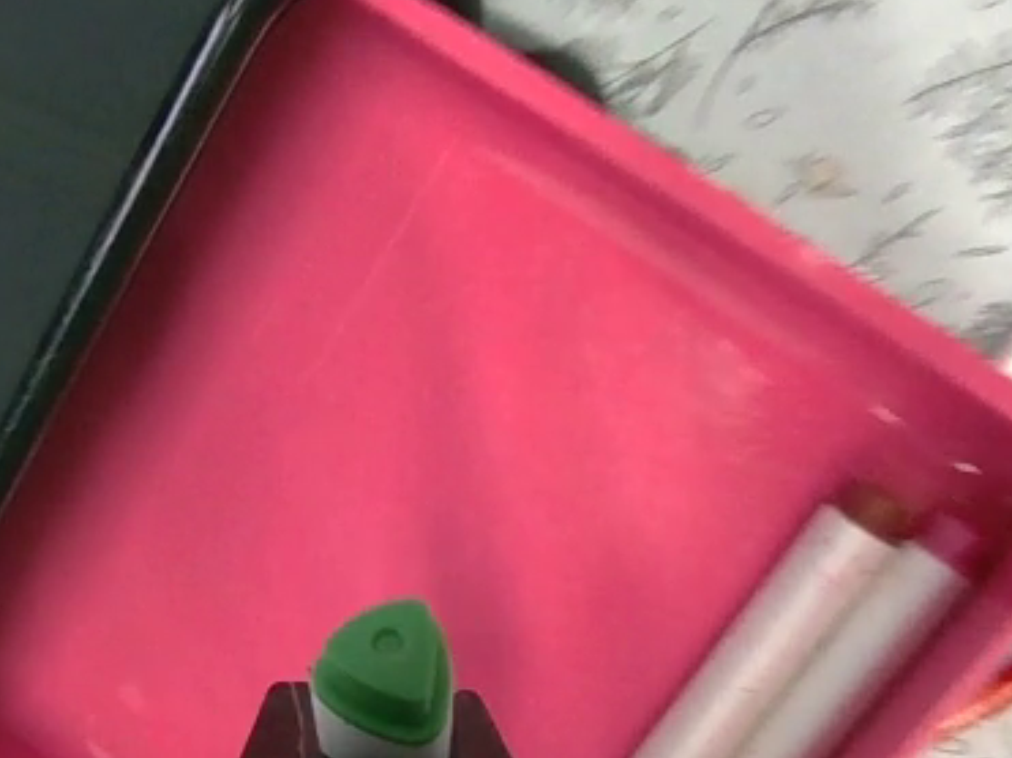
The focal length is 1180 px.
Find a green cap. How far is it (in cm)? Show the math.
Pixel: (380, 674)
Opposite edges: (381, 606), (381, 737)
Apparent size = 737 - 606 = 131 px
Physical size ≈ 1.3 cm
Distance from the camera = focal length × physical size / apparent size = 1180 × 1.3 / 131 = 11.7 cm
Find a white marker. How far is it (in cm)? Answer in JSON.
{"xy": [830, 565], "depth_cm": 19.2}
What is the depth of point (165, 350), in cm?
23.2
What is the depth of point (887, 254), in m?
0.298
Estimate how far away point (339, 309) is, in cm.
22.4
